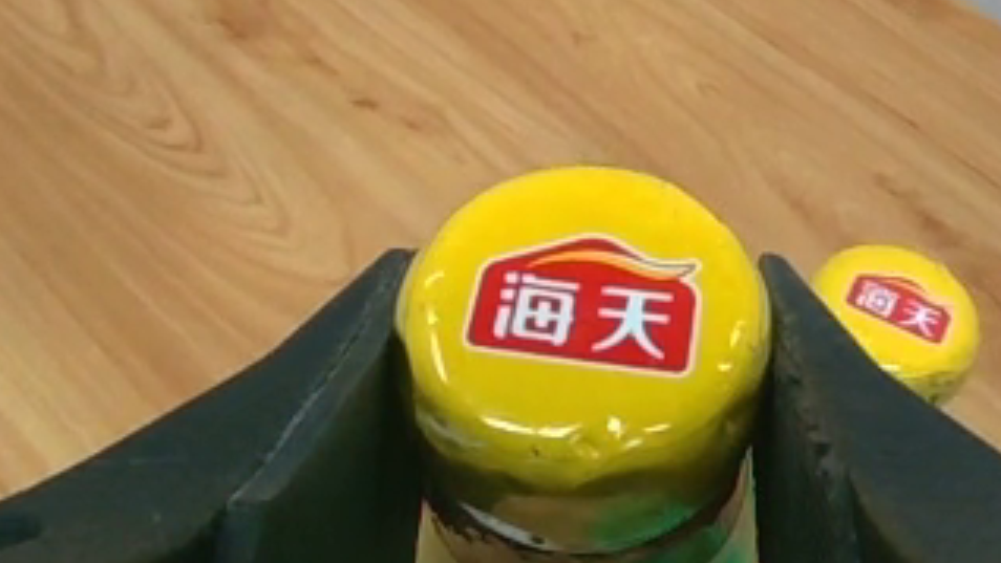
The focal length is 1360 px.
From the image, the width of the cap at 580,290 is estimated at 0.030 m.
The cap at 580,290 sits 0.117 m from the camera.
